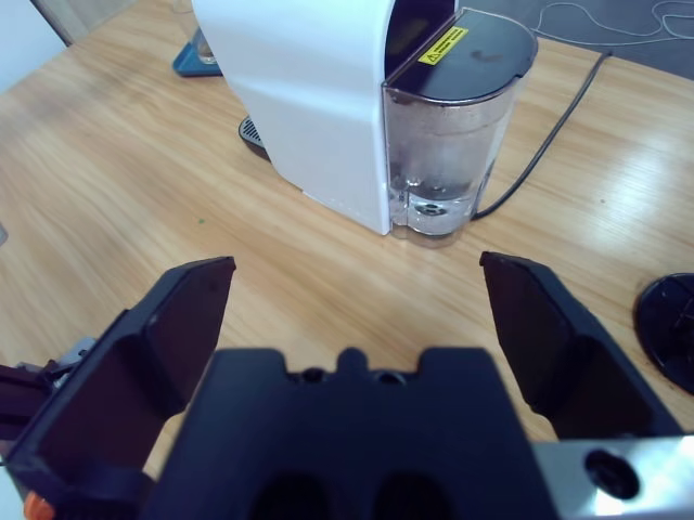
Is point [163, 16] more than 1000 millimetres from where the picture was taken?

No

Distance of point [536, 90] from camera < 180 millimetres?

No

camera to point [560, 323] distance pls
A rough figure will do. Say it as you would aloud.

Seventy-six millimetres

Which one's nearer, point [393, 412] or point [92, 221]?

Point [393, 412]

Tell me the distance from the viewpoint to point [98, 31]. A rough figure will do. Say it as you would aloud.

Seven hundred fifteen millimetres

I'd like the distance from the camera to point [5, 319]. A rough figure will do. Say it as you would aloud.

Three hundred sixty-nine millimetres

what's the real distance point [98, 31] to point [92, 221]
A rough figure will do. Say it as you would aloud.

Six hundred twenty-three millimetres

